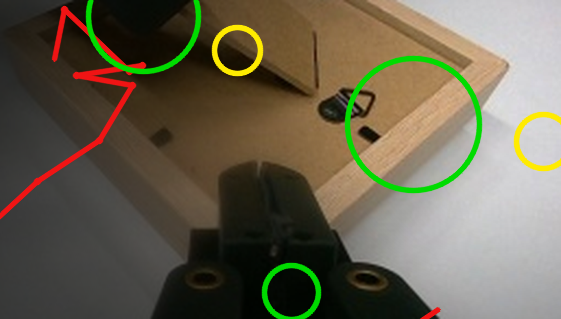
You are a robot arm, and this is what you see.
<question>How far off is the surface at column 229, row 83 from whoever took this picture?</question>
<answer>15.0 cm</answer>
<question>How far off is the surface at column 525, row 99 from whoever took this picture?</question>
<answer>20.7 cm</answer>
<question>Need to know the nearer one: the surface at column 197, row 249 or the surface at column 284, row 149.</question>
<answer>the surface at column 197, row 249</answer>
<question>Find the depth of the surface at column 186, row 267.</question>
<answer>7.3 cm</answer>
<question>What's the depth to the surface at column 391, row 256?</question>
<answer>15.1 cm</answer>
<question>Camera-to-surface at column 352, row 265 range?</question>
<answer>7.7 cm</answer>
